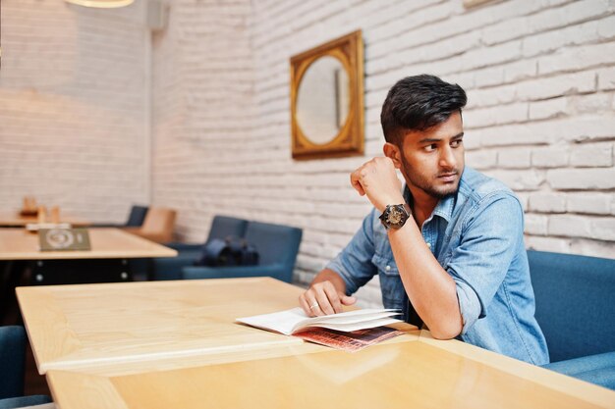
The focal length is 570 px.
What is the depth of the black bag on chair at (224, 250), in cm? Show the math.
Opposite edges: (198, 260), (259, 258)
Real size ≈ 35.0 cm
Size in pixels = √((259 − 198)² + (260 − 258)²) = 61 px
Depth = focal length × real size ÷ size in pixels = 570 × 35.0 ÷ 61 = 327.0 cm
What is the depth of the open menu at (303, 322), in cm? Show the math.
Opposite edges: (237, 322), (399, 314)
Real size ≈ 35.4 cm
Size in pixels = √((399 − 237)² + (322 − 314)²) = 162 px
Depth = focal length × real size ÷ size in pixels = 570 × 35.4 ÷ 162 = 124.6 cm
